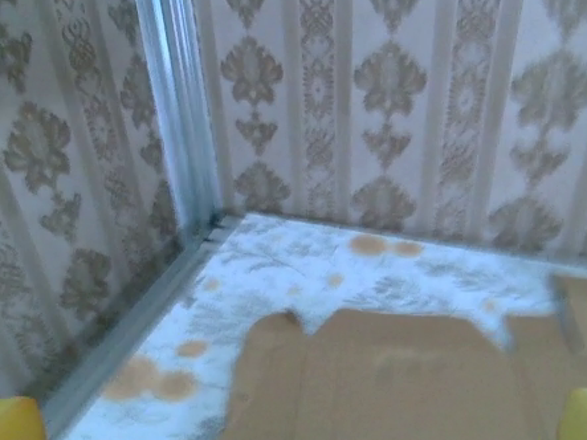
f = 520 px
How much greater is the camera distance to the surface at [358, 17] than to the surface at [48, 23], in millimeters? 75
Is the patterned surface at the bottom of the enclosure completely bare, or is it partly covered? It is partly covered by flat brown material.
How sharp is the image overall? Soft and somewhat blurry
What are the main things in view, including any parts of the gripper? Patterned walls, metallic corner frame, floral surface, brown cardboard, yellow gripper tips
